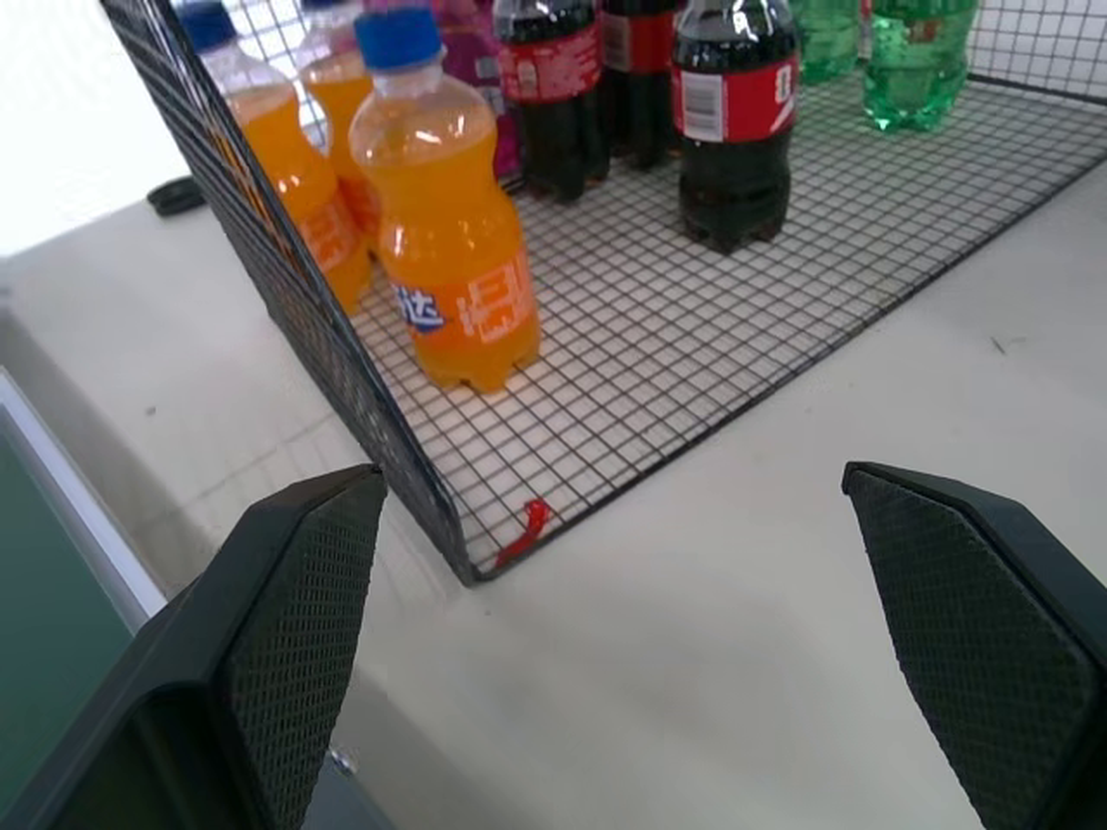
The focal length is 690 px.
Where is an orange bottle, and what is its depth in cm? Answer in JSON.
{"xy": [452, 251], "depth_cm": 28.0}
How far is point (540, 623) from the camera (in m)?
0.231
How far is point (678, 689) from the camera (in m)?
0.207
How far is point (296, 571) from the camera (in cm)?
7.3
